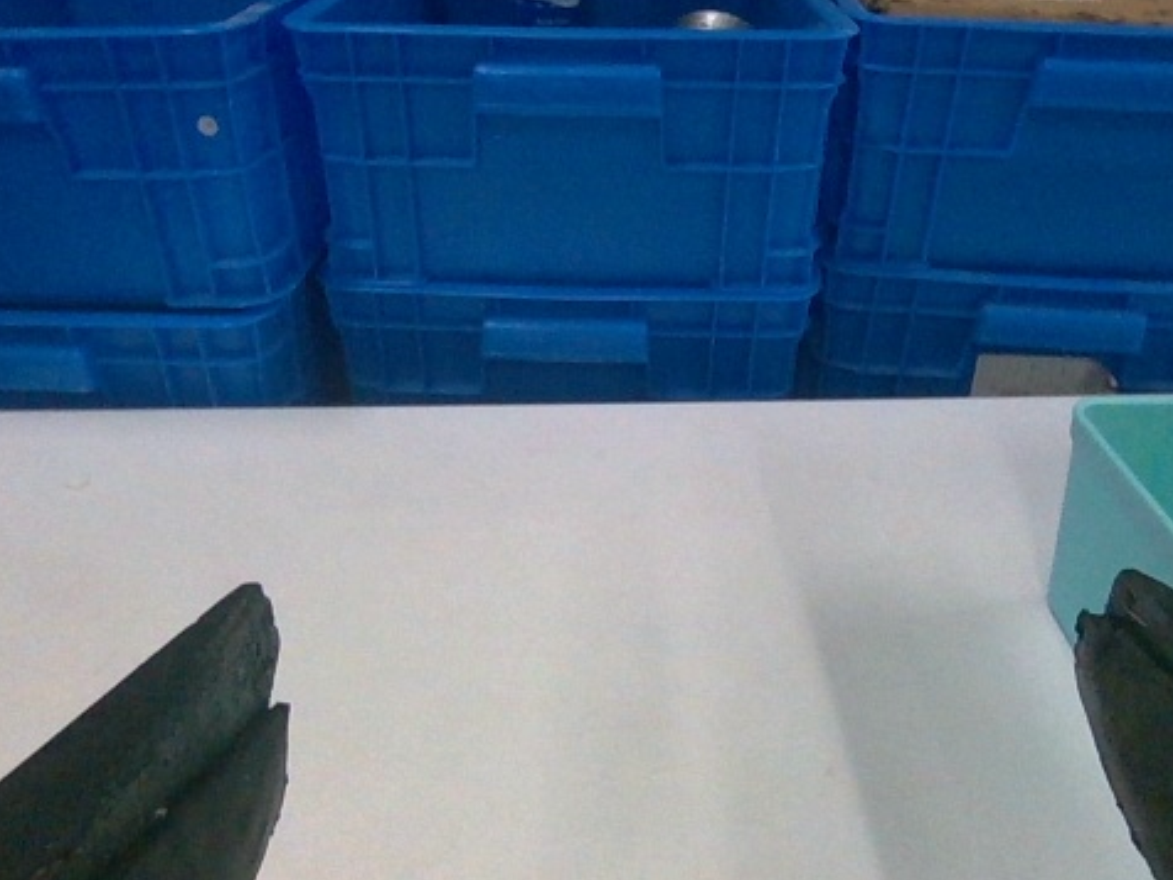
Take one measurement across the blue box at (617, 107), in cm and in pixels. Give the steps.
Actual size ≈ 29.0 cm
Edges: (316, 107), (829, 107)
Size in pixels = 829 − 316 = 513 px
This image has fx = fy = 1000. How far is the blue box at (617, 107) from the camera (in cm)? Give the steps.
Distance = focal length × actual size / size in pixels = 1000 × 29.0 / 513 = 56.5 cm
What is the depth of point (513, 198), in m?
0.588
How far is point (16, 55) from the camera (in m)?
0.502
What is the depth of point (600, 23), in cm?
92.3
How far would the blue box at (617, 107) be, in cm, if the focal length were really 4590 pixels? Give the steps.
Distance = focal length × actual size / size in pixels = 4590 × 29.0 / 513 = 259.5 cm
